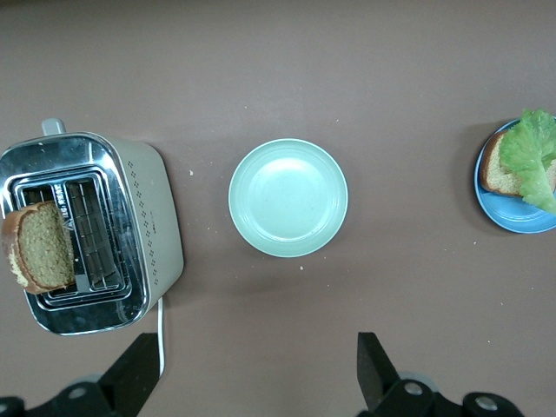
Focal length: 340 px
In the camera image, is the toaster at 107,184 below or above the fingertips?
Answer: Above
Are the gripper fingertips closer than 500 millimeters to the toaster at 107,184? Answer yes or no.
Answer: Yes
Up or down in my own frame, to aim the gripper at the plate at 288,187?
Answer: up
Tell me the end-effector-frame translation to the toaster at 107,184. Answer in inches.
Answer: left: 7.7, up: 2.9 and forward: 9.5
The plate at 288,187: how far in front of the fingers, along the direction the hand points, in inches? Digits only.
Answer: 16.5
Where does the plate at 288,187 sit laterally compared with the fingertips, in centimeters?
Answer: right: 2.4
